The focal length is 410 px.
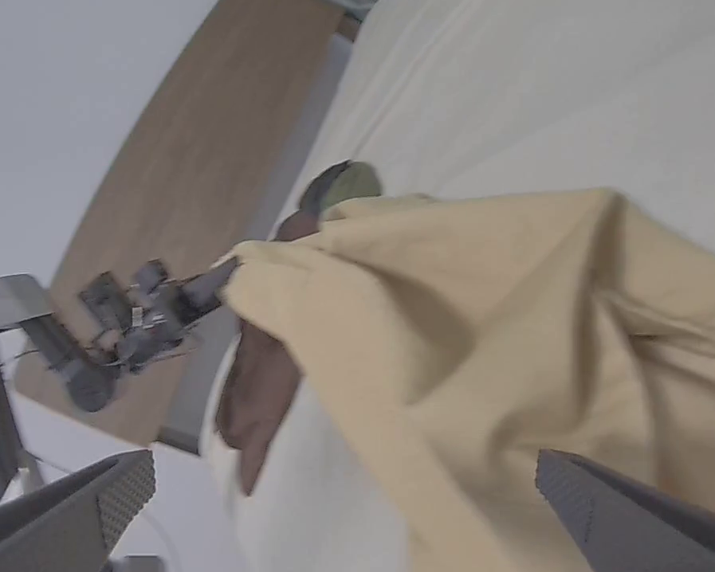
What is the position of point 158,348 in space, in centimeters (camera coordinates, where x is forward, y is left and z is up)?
(45.0, 23.1, -7.6)

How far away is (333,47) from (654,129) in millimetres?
1330

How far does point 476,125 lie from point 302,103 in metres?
0.929

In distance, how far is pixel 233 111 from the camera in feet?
3.571

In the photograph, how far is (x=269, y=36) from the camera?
3.772ft

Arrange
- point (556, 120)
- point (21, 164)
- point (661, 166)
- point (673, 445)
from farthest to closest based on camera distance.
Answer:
point (21, 164)
point (556, 120)
point (661, 166)
point (673, 445)

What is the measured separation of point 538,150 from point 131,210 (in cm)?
99.3

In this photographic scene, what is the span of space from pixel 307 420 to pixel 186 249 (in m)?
0.700

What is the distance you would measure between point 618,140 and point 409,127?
0.357m

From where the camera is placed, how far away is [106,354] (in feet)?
1.491

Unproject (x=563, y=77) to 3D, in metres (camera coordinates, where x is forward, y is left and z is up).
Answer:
(0.282, -0.165, 0.162)

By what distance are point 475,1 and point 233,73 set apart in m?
0.840

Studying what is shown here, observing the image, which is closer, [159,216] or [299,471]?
[299,471]

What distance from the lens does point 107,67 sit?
1007mm

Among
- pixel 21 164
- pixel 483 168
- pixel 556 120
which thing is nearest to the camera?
pixel 556 120

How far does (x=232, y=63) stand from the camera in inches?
43.22

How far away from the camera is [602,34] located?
9.96 inches

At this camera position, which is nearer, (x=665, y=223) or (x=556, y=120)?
(x=665, y=223)

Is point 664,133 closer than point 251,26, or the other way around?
point 664,133

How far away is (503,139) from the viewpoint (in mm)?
332

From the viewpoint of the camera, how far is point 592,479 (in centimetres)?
7.6

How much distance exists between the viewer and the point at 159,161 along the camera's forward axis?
100.1 centimetres

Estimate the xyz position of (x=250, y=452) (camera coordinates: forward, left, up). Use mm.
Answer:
(568, 152, -243)
